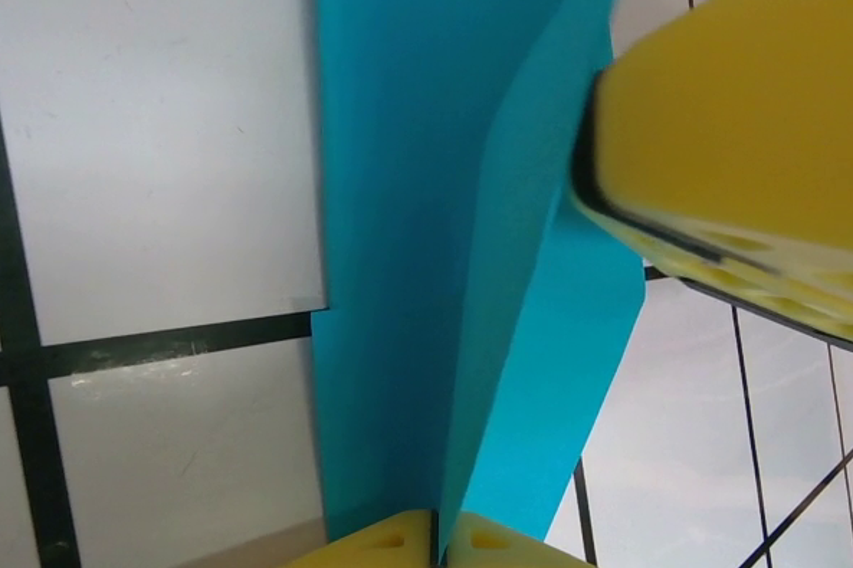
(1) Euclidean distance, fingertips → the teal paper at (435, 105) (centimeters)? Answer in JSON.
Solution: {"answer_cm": 7.8}
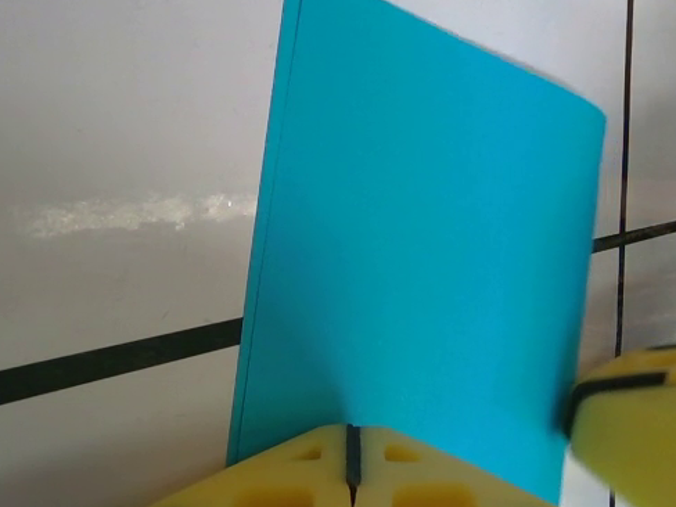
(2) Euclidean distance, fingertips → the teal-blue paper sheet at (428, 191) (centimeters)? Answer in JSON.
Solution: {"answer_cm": 4.9}
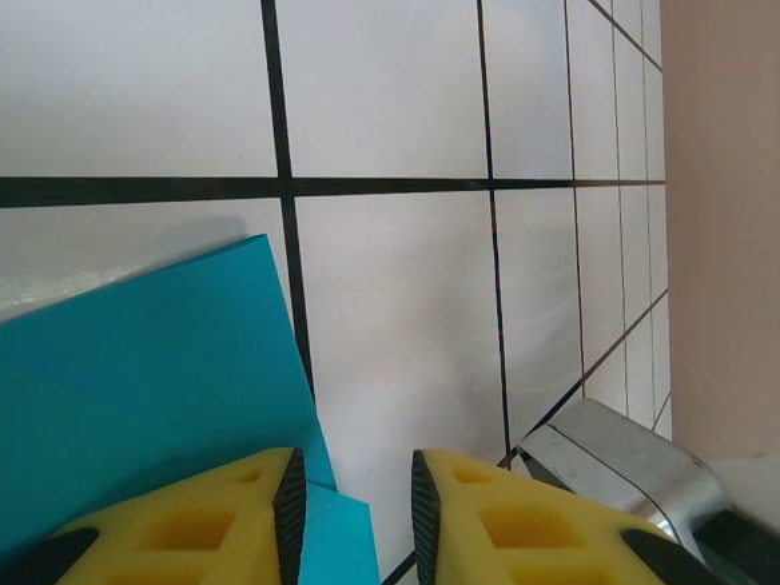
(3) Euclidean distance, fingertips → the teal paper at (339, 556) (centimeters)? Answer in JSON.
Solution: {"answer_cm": 3.4}
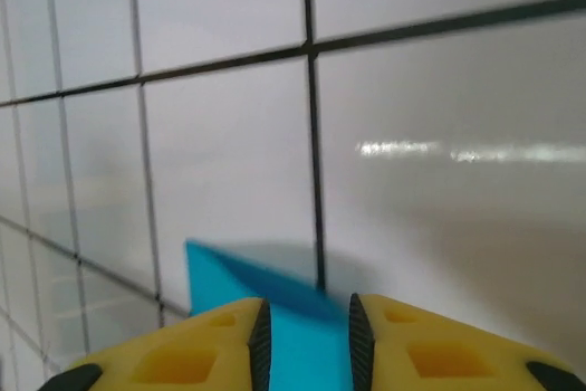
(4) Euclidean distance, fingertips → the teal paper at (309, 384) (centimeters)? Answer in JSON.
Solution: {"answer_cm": 5.4}
